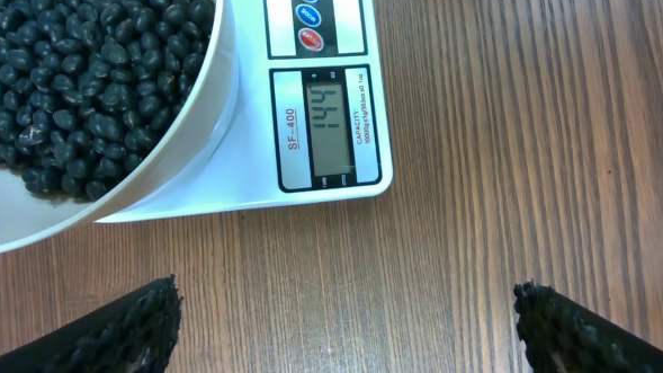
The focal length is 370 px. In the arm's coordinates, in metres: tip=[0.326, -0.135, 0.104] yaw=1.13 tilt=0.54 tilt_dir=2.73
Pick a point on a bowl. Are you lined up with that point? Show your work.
Bowl: at (33, 216)
Going straight down, the gripper lands at: (359, 245)
Error right in the image ≈ -0.137 m
Error up in the image ≈ 0.018 m
Image right, in the arm's axes = (cos(yaw), sin(yaw)) = (cos(1.13), sin(1.13)) = (0.427, 0.904)
Image up, in the arm's axes = (-sin(yaw), cos(yaw)) = (-0.904, 0.427)
Move = error right · image right + error up · image up = -0.137 · (0.427, 0.904) + 0.018 · (-0.904, 0.427) = (-0.075, -0.116) m
Target = tip + move = (0.326, -0.135) + (-0.075, -0.116) = (0.251, -0.251) m
Length of the move = √((-0.075)² + (-0.116)²) = 0.138 m
Lined up (within 0.02 m)? 0.138 ≥ 0.02, so no
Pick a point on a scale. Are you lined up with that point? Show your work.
Scale: at (297, 151)
Going straight down, the gripper lands at: (359, 245)
Error right in the image ≈ -0.034 m
Error up in the image ≈ 0.053 m
Image right, in the arm's axes = (cos(yaw), sin(yaw)) = (cos(1.13), sin(1.13)) = (0.427, 0.904)
Image up, in the arm's axes = (-sin(yaw), cos(yaw)) = (-0.904, 0.427)
Move = error right · image right + error up · image up = -0.034 · (0.427, 0.904) + 0.053 · (-0.904, 0.427) = (-0.062, -0.008) m
Target = tip + move = (0.326, -0.135) + (-0.062, -0.008) = (0.264, -0.143) m
Length of the move = √((-0.062)² + (-0.008)²) = 0.063 m
Lined up (within 0.02 m)? 0.063 ≥ 0.02, so no
